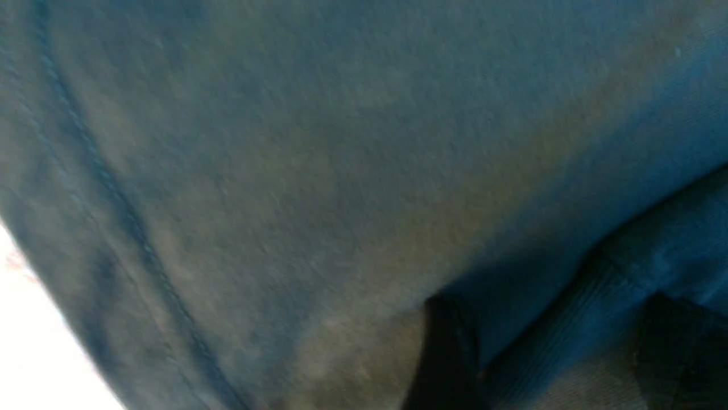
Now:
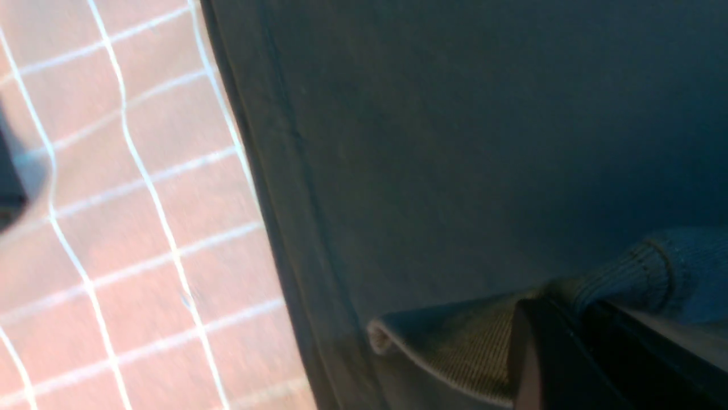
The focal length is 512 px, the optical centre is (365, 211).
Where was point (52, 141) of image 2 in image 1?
out of view
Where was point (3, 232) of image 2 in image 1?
out of view
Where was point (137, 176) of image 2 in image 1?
out of view
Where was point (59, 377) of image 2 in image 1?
out of view
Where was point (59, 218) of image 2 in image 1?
out of view
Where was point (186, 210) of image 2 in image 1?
out of view
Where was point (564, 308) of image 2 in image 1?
on the gripper
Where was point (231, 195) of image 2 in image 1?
out of view
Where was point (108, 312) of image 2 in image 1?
out of view
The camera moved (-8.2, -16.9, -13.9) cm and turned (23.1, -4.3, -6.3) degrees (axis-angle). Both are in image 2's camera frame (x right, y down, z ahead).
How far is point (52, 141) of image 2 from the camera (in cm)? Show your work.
In image 1: out of view, so can't triangulate
Depth by eye ≈ 26.2 cm
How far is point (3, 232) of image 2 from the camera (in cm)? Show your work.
In image 1: out of view, so can't triangulate
Depth by eye ≈ 26.4 cm
